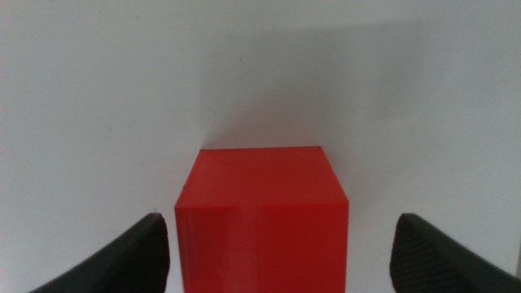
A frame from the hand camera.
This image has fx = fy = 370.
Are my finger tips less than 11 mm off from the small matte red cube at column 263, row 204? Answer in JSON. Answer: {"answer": false}
